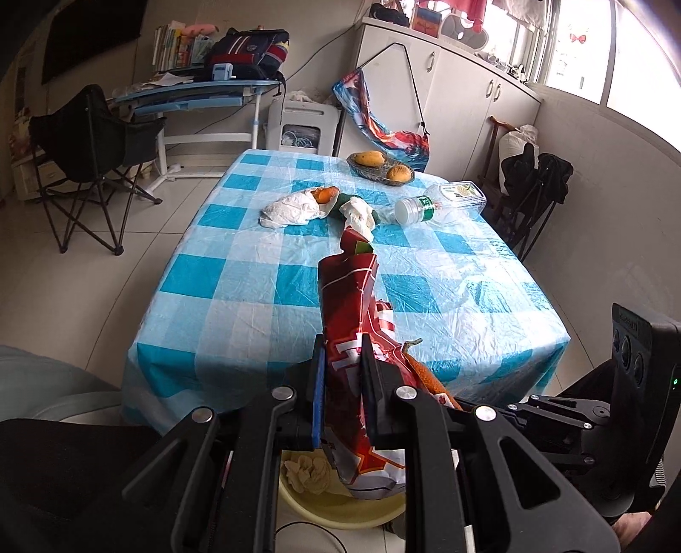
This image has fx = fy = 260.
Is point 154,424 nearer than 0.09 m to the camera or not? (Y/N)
N
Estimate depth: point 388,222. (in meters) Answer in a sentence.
I'd estimate 0.375 m.
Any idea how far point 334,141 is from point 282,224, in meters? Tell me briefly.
Looks like 1.157 m.
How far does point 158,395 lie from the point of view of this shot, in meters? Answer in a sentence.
The camera is 0.172 m from point 158,395.
